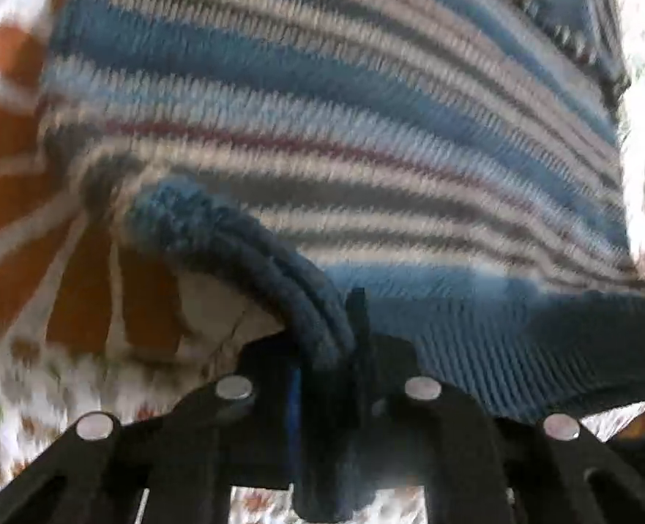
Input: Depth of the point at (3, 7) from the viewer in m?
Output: 0.129 meters
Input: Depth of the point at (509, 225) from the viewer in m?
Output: 0.284 meters
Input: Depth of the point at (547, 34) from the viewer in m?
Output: 0.325 meters
